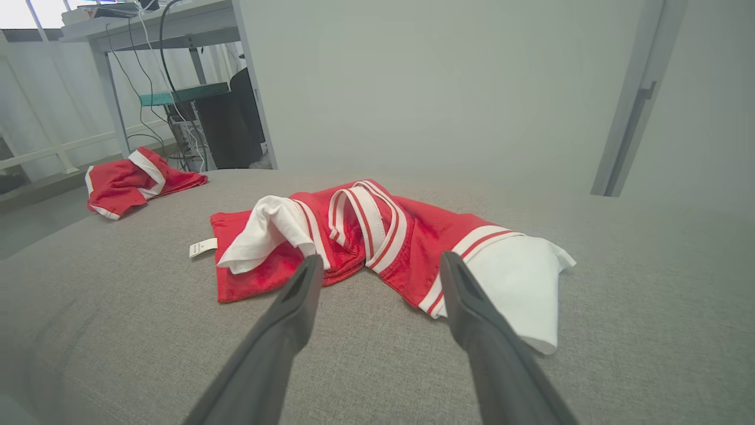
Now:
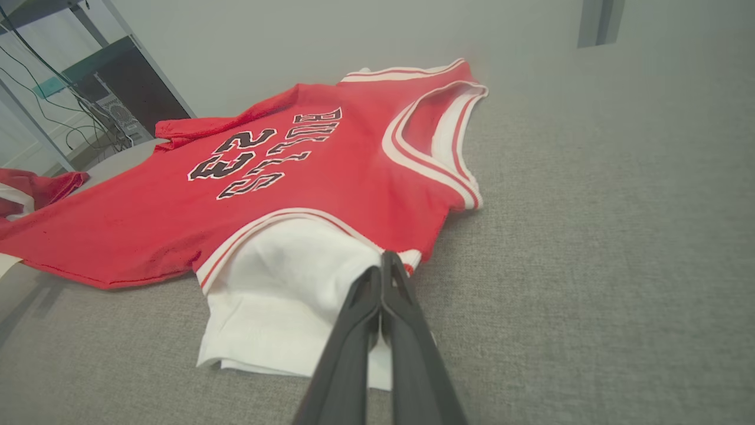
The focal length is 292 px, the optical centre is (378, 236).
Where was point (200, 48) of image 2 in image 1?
[305, 116]
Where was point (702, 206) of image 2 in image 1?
[669, 295]
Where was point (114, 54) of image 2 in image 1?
[210, 93]
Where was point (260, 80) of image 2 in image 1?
[341, 151]
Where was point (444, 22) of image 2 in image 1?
[496, 152]
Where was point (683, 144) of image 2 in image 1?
[661, 264]
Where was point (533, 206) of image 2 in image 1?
[575, 276]
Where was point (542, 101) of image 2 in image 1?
[577, 223]
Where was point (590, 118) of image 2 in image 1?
[606, 239]
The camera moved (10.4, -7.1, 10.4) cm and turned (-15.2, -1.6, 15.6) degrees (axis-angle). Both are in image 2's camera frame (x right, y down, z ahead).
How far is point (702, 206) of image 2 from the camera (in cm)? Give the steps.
Same point in image 1: (669, 295)
Lens distortion: too large to triangulate
Estimated depth ≈ 13.8 cm
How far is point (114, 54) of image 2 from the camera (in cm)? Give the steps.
Same point in image 1: (210, 93)
Lens distortion: too large to triangulate
Estimated depth ≈ 123.4 cm
